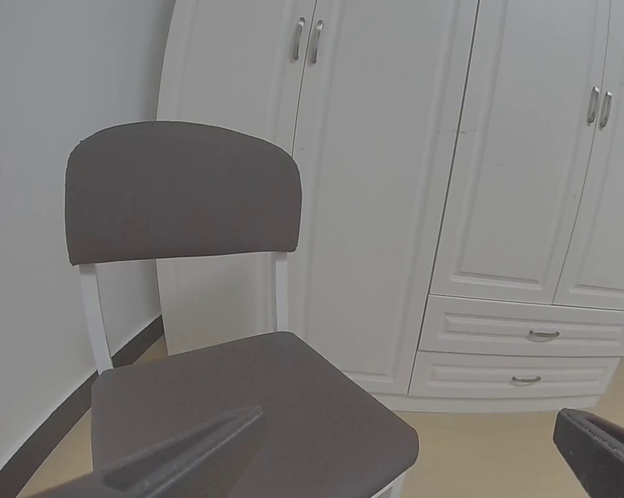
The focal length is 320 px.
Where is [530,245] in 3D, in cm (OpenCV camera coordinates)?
(59.3, -1.4, 74.1)

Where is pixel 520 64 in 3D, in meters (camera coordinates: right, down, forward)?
(0.496, -0.484, 0.625)

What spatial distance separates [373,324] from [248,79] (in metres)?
0.732

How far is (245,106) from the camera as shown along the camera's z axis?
2.590ft

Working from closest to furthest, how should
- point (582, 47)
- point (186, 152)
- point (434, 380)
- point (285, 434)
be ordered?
1. point (285, 434)
2. point (186, 152)
3. point (582, 47)
4. point (434, 380)

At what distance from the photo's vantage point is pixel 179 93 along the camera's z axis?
0.812m

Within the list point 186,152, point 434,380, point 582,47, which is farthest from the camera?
point 434,380

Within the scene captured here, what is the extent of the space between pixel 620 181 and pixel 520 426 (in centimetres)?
87.8

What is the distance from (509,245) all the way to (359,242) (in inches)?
16.27

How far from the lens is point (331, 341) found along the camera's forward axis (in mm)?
925

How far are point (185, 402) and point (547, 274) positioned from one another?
92.5cm

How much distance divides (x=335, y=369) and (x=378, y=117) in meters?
0.580

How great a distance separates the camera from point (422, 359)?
2.924 feet

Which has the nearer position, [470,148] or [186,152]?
[186,152]

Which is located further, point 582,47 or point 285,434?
point 582,47

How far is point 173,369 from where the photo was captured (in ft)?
1.628

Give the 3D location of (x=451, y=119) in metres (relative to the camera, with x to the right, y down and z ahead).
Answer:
(0.326, -0.326, 0.703)

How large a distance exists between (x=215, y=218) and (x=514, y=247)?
73.8 cm

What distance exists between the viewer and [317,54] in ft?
2.375

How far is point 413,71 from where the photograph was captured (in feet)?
2.268

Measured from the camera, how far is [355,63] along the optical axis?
714 mm

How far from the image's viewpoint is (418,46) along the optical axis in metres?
0.672

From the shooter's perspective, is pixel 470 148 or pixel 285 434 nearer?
pixel 285 434
